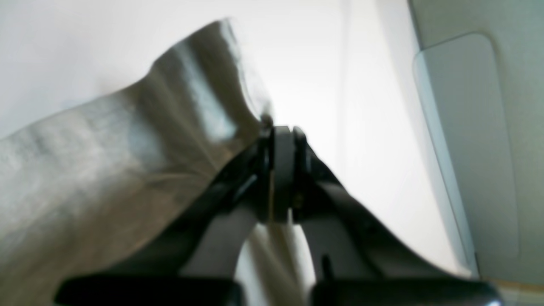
- the surface at (423, 97) observed depth: 43.8 cm
- depth reading for the surface at (443, 107): 44.9 cm
- the surface at (509, 62) distance to camera: 35.2 cm
- camera range to the surface at (460, 70): 39.9 cm
- d(the surface at (475, 153), the surface at (509, 62)): 17.5 cm
- the surface at (27, 74) camera range: 13.9 cm
- depth at the surface at (122, 91): 16.7 cm
